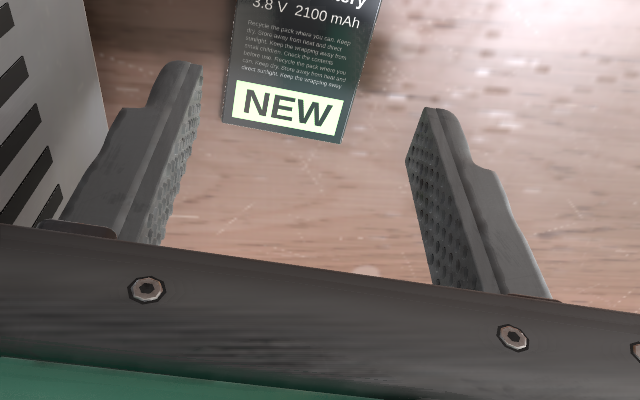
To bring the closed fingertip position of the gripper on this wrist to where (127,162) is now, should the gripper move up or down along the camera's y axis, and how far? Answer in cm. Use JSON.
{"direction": "down", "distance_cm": 1.7}

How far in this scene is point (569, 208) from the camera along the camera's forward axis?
0.744 ft

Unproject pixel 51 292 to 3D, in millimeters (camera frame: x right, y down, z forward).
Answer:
(-33, 11, 68)

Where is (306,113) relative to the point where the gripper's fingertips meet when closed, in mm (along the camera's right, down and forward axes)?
(-2, -5, 31)

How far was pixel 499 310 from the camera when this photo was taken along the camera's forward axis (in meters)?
0.08

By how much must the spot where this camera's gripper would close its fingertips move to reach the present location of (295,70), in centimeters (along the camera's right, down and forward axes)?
(-0.5, -1.8, 2.1)

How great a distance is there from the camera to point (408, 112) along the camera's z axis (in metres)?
0.20

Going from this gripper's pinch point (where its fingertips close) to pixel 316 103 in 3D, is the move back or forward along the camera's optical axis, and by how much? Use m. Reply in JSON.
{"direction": "forward", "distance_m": 0.029}

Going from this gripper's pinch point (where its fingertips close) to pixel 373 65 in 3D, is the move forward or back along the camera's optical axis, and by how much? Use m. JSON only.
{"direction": "forward", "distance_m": 0.024}

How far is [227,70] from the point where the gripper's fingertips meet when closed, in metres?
0.04

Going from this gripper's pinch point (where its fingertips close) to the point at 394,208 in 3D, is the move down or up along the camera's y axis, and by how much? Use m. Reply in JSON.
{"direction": "down", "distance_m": 0.028}

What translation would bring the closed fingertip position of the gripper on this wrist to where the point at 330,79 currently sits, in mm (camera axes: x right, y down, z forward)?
(6, -16, 23)

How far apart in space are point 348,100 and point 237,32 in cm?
4.3

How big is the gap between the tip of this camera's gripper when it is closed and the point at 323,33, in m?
0.03

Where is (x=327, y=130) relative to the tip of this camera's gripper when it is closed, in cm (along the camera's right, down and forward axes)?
(0.6, 0.0, 3.6)

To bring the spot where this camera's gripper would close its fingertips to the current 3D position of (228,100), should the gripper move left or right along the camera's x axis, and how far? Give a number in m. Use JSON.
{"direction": "left", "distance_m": 0.029}

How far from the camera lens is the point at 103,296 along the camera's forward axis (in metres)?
0.07

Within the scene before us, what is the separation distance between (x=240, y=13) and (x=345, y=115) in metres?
0.05

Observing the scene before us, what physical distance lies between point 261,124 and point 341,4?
0.05 meters

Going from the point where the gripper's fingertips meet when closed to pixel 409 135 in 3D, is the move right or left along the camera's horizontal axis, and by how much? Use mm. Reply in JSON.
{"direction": "right", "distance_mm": 36}
